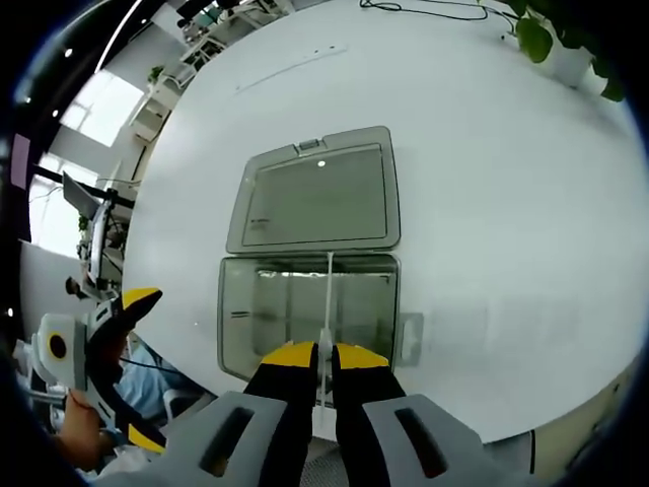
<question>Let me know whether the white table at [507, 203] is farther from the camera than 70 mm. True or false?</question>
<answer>true</answer>
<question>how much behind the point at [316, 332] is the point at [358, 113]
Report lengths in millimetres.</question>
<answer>About 32 mm.</answer>
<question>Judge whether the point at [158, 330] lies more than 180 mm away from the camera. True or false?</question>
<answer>true</answer>
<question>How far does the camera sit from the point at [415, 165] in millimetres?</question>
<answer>183 mm from the camera.</answer>
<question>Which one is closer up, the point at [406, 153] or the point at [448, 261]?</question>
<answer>That would be the point at [448, 261].</answer>
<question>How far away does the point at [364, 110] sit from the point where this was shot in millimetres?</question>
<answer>Its depth is about 218 mm.</answer>
